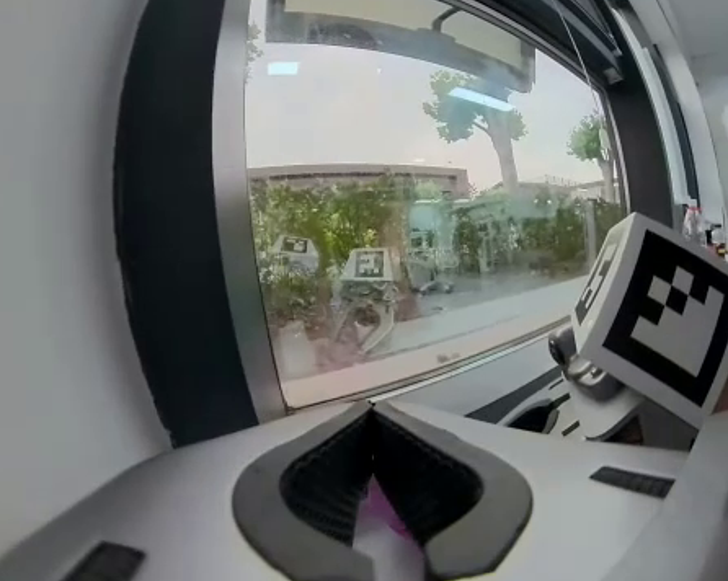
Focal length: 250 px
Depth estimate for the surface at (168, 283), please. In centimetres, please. 7.7 cm
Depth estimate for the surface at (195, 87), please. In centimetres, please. 6.8 cm
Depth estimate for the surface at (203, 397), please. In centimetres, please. 8.5 cm
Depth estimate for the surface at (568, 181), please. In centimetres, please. 38.3 cm
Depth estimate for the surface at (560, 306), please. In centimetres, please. 38.9 cm
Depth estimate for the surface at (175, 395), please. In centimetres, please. 8.1 cm
